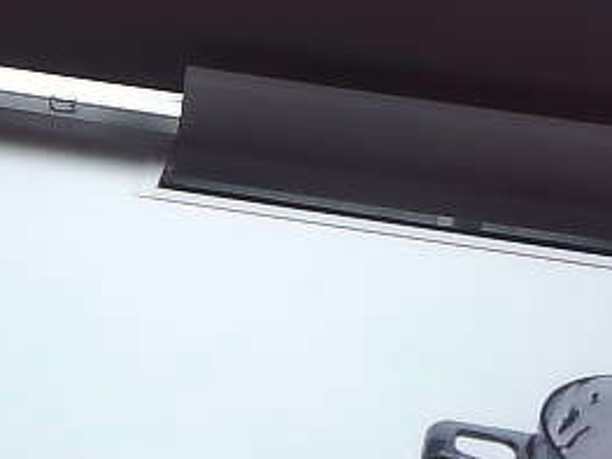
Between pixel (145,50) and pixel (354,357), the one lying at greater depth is pixel (145,50).
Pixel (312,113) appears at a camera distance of 72.2 cm.
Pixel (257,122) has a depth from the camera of 72.4 cm.
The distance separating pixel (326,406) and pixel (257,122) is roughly 30.6 cm.
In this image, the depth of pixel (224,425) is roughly 43.5 cm.
